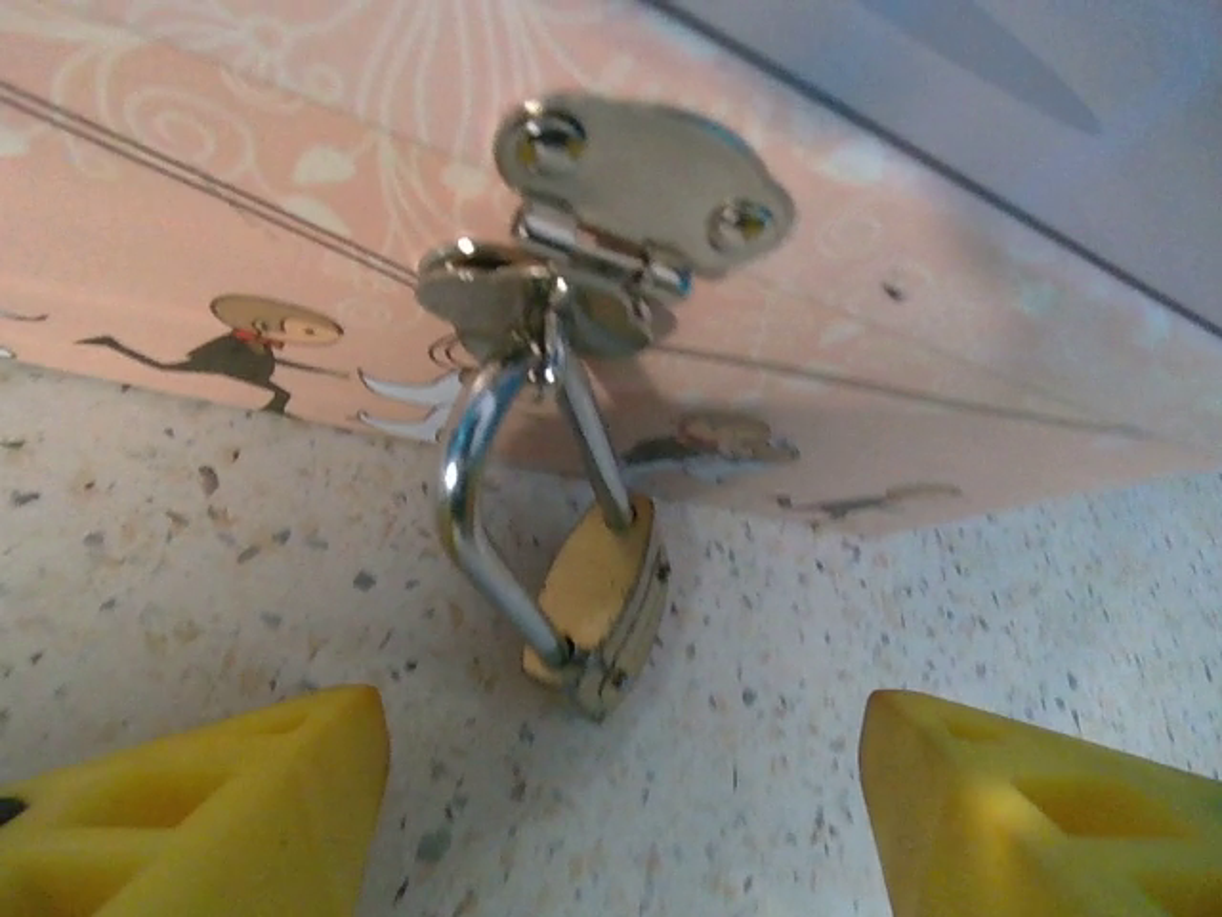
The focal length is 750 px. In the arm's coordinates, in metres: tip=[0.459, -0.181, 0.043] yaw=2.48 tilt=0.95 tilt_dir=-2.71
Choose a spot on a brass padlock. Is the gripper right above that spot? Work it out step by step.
Brass padlock: at (592, 621)
Going straight down, the gripper lands at: (520, 726)
Offset right in the picture: about -0.002 m
Offset up in the picture: about 0.014 m
Picture right, in the arm's axes = (cos(yaw), sin(yaw)) = (cos(2.48), sin(2.48)) = (-0.789, 0.614)
Picture up, in the arm's axes = (-sin(yaw), cos(yaw)) = (-0.614, -0.789)
Move = offset right * picture right + offset up * picture up = -0.002 * (-0.789, 0.614) + 0.014 * (-0.614, -0.789) = (-0.007, -0.012) m
Goal = tip + move = (0.459, -0.181) + (-0.007, -0.012) = (0.452, -0.193) m
Distance to move = sqrt((-0.007)^2 + (-0.012)^2) = 0.014 m
Lined up (within 0.02 m)? 0.014 < 0.02, so yes
